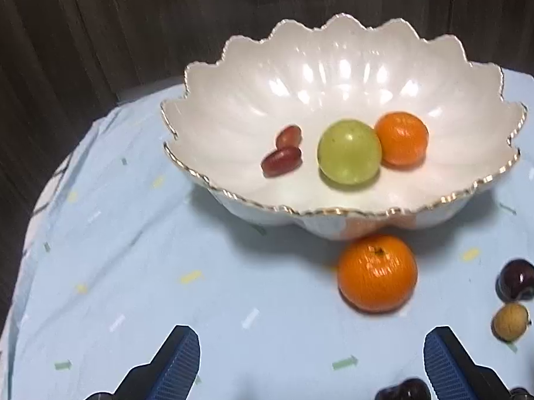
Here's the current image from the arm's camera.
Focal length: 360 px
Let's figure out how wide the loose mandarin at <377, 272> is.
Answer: The loose mandarin at <377, 272>: about 48 mm.
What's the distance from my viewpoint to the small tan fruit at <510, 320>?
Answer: It's about 185 mm away.
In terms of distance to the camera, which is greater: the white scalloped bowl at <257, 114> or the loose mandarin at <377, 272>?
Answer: The white scalloped bowl is farther.
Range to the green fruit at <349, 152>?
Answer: Maybe 248 mm.
